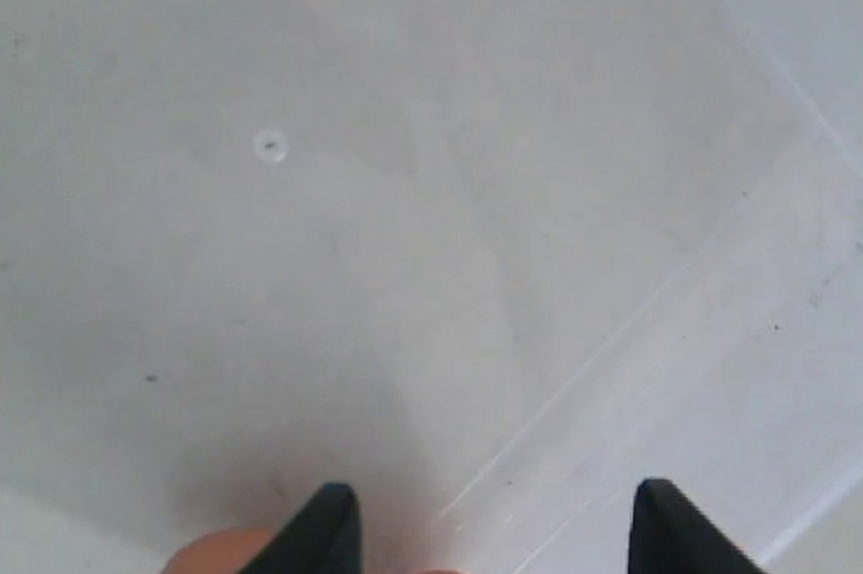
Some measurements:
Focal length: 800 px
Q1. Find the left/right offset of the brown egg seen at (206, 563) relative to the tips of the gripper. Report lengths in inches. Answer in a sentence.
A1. For the fingers to line up with the brown egg seen at (206, 563), the hand should shift 2.8 in left.

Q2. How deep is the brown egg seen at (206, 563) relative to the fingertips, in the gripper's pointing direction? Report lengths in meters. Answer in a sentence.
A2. Only counting the approach direction, the brown egg seen at (206, 563) is forward of the fingertip plane by 0.065 m.

